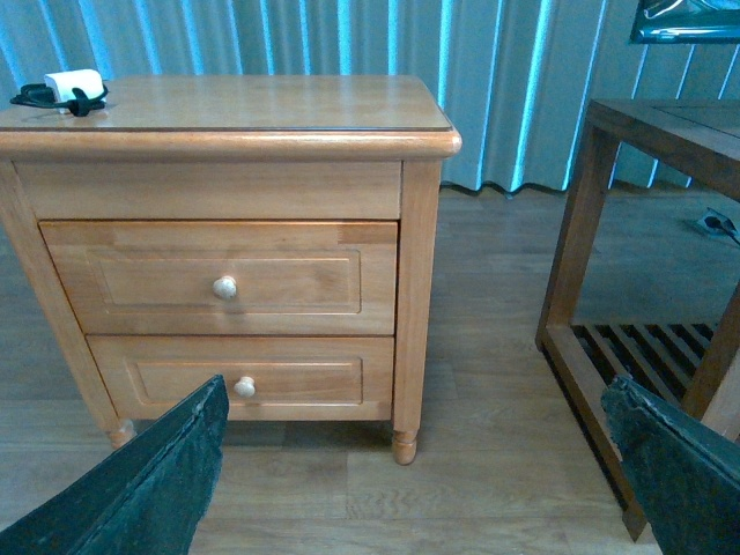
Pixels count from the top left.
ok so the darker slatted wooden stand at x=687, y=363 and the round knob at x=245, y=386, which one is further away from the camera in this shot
darker slatted wooden stand
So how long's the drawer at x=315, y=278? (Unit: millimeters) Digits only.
363
